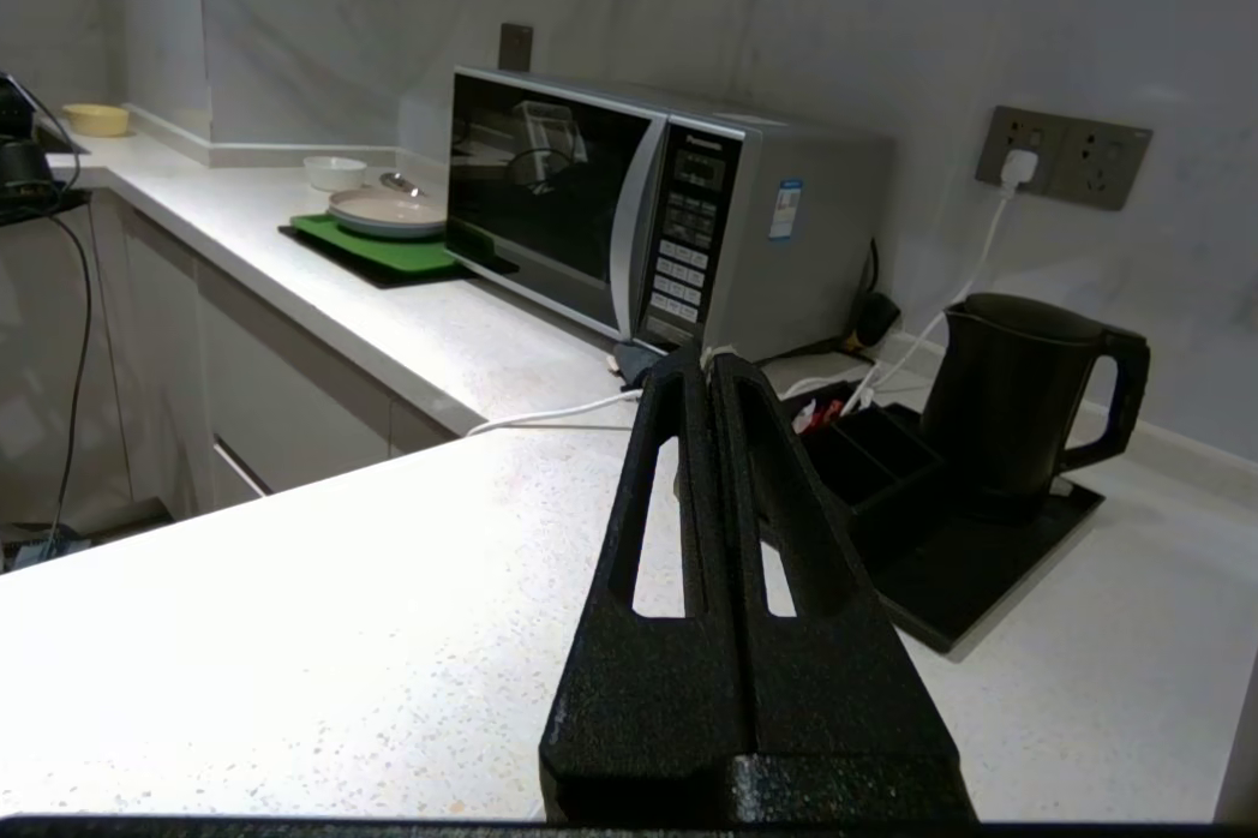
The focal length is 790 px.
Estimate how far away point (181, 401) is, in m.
1.474
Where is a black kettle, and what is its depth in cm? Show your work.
Pixel: (1024, 347)
Edge pixels: (1007, 515), (1055, 307)
Span in pixels = sqrt((1055 - 1007)^2 + (515 - 307)^2) = 213 px
Actual span: about 19.5 cm
Depth = focal length * actual span / span in pixels = 790 * 19.5 / 213 = 72.3 cm
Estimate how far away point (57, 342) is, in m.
1.493
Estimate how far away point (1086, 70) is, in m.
0.860
